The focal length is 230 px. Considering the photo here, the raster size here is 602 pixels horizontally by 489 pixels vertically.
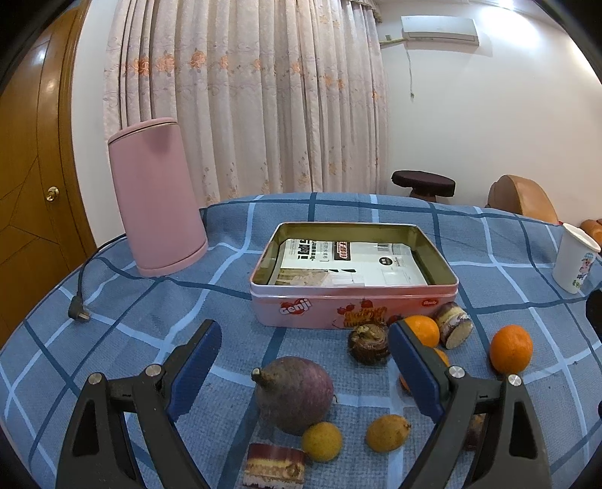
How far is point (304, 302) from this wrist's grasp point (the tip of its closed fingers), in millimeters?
68

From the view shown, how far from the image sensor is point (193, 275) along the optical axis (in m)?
0.30

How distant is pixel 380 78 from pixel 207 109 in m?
1.95

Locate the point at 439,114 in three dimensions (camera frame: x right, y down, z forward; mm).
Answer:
(1404, -1491, 1726)

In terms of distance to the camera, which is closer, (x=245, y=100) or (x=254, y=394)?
(x=254, y=394)

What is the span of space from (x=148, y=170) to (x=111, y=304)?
7.61 inches

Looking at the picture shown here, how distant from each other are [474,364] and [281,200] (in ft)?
1.21

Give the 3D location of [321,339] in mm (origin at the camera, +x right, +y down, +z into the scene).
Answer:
(16, 73, 202)

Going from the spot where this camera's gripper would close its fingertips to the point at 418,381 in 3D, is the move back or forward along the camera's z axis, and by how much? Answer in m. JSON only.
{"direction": "back", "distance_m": 0.060}

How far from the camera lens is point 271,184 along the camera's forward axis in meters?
1.29

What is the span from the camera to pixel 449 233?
12.78 inches

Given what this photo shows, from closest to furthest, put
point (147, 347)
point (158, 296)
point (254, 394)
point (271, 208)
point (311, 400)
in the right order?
point (311, 400) < point (254, 394) < point (147, 347) < point (158, 296) < point (271, 208)

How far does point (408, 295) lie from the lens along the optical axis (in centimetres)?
18.6

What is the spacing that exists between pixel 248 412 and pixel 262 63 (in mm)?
1429

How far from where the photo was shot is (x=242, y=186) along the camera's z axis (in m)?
1.17

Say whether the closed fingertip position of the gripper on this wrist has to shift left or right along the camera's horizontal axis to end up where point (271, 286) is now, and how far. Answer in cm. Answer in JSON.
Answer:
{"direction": "left", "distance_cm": 2.7}

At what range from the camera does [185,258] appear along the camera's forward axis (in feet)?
1.06

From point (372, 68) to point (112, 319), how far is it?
257.5cm

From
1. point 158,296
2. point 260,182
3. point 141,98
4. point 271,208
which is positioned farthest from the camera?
point 260,182

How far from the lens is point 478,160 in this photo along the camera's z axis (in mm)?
1697

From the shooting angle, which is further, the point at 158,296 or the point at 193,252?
the point at 193,252

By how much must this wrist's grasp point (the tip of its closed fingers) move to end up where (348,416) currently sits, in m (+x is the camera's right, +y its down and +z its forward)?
(0.032, 0.076, 0.002)

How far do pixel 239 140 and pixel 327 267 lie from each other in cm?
104.2

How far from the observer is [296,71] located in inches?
40.28

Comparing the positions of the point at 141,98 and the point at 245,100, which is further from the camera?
the point at 245,100

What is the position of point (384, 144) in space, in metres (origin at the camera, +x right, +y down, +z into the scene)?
(0.841, -1.185, 2.086)

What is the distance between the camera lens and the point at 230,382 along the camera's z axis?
6.33 inches
